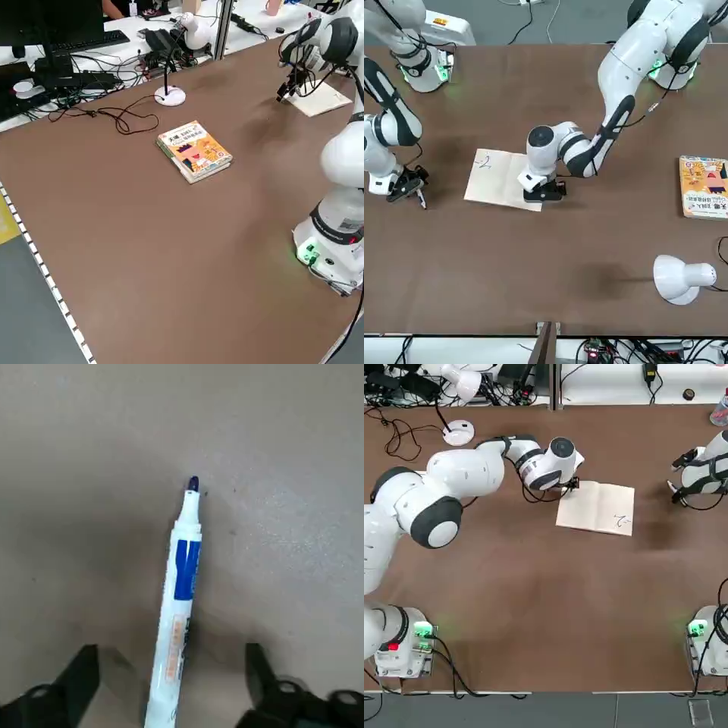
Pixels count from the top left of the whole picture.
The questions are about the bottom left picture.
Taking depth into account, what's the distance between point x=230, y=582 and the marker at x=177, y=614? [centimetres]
3.1 centimetres.
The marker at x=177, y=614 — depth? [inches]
5.5 inches.
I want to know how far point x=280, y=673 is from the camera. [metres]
0.149 metres.
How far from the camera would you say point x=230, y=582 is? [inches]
5.8 inches.
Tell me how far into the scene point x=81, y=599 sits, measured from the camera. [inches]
6.0 inches.
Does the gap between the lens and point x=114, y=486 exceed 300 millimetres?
No.
